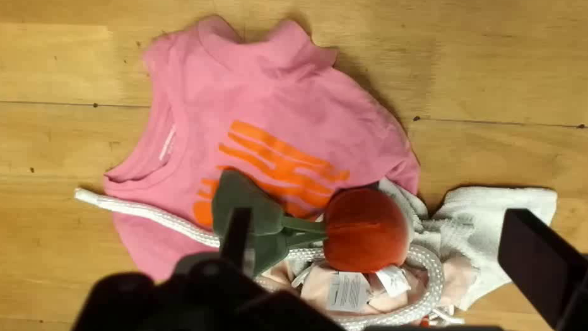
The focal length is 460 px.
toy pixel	(367, 230)
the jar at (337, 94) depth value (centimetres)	no jar visible
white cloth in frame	yes
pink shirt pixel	(264, 91)
